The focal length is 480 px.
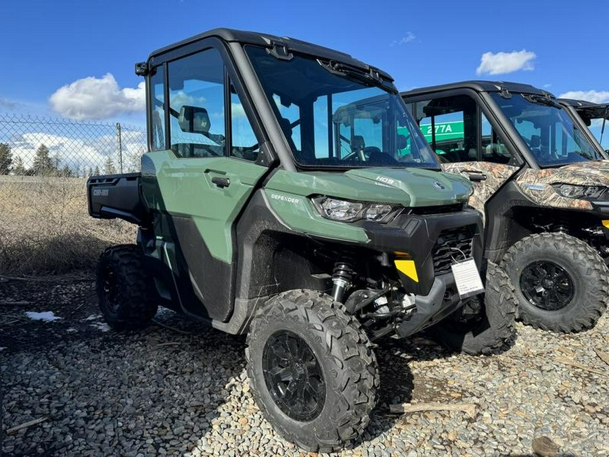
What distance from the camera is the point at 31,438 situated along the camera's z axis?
2.80 meters

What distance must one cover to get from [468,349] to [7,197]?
710 cm

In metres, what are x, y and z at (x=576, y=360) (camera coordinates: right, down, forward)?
(2.27, 1.10, 4.04)

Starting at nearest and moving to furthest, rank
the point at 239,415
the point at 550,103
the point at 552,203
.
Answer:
1. the point at 239,415
2. the point at 552,203
3. the point at 550,103

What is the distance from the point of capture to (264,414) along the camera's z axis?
9.61ft

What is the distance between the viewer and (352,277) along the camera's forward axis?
308 centimetres

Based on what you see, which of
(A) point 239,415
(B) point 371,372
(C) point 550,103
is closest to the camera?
(B) point 371,372

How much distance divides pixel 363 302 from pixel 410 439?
835mm

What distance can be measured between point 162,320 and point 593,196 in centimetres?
435

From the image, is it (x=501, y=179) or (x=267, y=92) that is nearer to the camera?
(x=267, y=92)

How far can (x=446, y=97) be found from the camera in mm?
5645

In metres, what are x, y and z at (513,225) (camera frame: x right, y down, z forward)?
(2.23, -0.03, 5.14)

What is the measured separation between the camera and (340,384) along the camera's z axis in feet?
8.34

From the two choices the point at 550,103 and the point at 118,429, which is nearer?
the point at 118,429

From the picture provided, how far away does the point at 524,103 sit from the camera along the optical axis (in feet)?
18.0

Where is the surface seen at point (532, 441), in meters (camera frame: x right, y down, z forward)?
(1.35, 1.26, 2.86)

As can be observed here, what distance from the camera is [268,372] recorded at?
2.93 metres

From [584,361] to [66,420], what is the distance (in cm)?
396

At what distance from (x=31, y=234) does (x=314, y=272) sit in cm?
529

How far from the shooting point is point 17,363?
381 cm

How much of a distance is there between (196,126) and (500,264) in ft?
11.1

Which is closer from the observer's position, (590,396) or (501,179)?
(590,396)

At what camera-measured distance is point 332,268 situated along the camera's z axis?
11.0 feet
